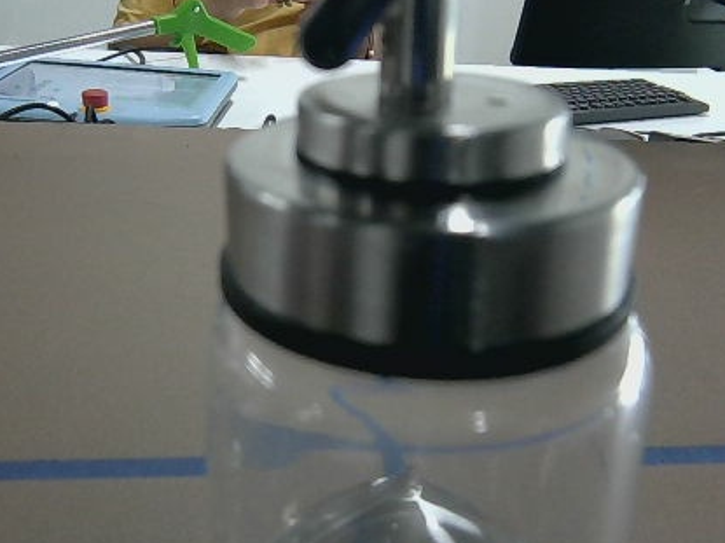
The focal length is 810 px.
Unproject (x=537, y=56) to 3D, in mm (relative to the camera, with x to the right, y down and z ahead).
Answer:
(170, -209, 783)

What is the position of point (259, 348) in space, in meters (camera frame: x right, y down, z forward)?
(-0.025, 0.019, 0.196)

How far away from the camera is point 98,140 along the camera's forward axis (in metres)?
0.60

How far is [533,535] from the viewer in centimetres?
20.5

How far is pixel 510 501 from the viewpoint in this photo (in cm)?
19.5

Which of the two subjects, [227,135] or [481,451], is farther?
[227,135]

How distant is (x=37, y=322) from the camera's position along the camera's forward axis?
0.38 meters

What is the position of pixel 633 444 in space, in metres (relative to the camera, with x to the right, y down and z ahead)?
(0.092, 0.059, 0.282)

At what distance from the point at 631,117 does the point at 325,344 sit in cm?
105.4

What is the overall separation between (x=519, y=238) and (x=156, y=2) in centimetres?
136.4

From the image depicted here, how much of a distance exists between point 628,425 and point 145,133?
1.525 ft

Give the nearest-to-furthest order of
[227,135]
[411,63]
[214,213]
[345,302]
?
[345,302]
[411,63]
[214,213]
[227,135]

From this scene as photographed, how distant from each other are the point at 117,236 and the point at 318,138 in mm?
306

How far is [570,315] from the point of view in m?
0.24

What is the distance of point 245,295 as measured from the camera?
7.92 inches

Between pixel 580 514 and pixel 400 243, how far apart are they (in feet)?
0.38

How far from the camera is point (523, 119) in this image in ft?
0.69

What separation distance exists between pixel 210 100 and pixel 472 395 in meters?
0.85

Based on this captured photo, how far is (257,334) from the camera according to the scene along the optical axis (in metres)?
0.20

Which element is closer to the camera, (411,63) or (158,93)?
(411,63)

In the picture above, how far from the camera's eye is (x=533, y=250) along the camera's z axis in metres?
0.20

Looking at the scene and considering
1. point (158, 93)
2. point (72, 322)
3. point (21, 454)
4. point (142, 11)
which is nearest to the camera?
point (21, 454)

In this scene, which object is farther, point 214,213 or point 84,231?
point 214,213
